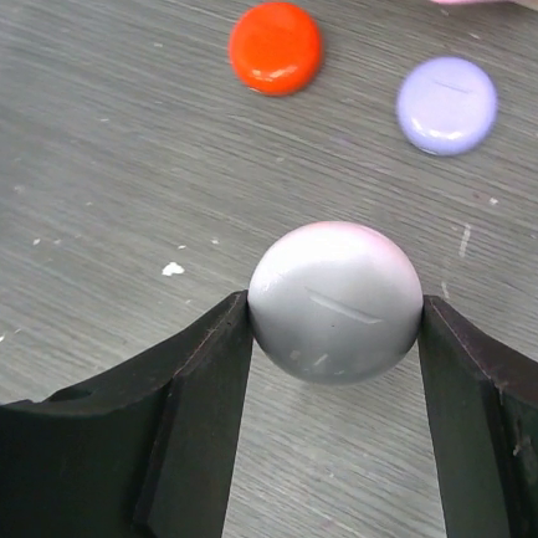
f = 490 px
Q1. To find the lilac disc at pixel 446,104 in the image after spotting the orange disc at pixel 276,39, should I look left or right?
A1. right

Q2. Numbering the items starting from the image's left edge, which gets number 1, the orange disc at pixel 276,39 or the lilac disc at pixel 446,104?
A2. the orange disc

